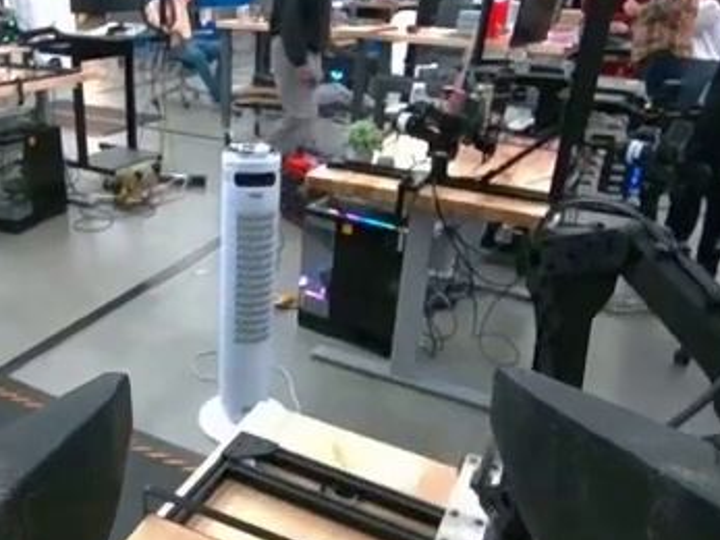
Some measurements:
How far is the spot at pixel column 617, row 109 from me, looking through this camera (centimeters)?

Depth: 283.2 cm.

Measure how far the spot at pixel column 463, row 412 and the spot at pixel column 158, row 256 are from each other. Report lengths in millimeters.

Around 1973 mm, point to point.

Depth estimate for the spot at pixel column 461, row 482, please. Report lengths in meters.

Roughly 0.931 m.

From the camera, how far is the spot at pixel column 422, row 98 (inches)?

98.0 in, roughly.

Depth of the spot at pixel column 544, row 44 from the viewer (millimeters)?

Roughly 4201 mm from the viewpoint.

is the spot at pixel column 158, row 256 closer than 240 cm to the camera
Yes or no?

No.

